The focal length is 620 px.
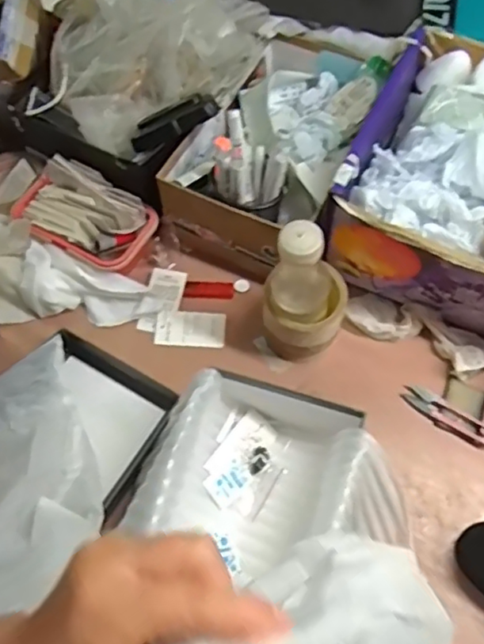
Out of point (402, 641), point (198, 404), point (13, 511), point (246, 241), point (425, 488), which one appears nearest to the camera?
point (402, 641)

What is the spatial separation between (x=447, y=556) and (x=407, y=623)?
303 mm

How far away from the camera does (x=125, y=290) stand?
73.4cm

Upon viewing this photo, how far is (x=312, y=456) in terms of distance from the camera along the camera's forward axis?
628 millimetres

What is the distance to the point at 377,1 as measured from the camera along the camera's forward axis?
0.766 m

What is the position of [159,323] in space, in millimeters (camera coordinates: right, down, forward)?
(-95, 2, 725)

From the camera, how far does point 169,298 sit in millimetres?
738

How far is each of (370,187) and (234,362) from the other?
0.243 meters

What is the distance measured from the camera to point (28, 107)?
769 mm

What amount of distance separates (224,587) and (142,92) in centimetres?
65.7

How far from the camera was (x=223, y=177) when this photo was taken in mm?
669

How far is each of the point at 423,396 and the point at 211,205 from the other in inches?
12.50

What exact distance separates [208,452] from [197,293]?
21.0 centimetres

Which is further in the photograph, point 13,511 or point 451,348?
point 451,348

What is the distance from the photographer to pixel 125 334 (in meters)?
0.728

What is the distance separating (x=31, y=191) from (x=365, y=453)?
505 millimetres

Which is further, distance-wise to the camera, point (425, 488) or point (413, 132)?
point (413, 132)

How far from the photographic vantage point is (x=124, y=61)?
0.719 metres

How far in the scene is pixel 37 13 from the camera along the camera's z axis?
80.5 centimetres

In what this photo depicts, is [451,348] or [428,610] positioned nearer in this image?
[428,610]

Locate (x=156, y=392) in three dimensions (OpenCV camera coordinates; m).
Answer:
(-0.093, 0.076, 0.685)

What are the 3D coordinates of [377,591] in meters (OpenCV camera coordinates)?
(0.071, 0.141, 0.331)

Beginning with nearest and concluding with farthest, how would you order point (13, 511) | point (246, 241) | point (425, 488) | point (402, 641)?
point (402, 641) < point (13, 511) < point (425, 488) < point (246, 241)
